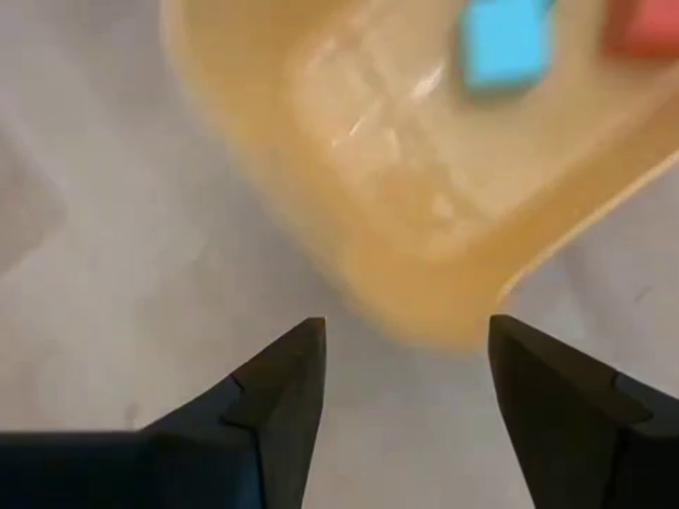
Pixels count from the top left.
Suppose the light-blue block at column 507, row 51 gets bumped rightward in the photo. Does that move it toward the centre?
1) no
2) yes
1)
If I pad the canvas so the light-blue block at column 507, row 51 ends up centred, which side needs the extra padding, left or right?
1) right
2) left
1)
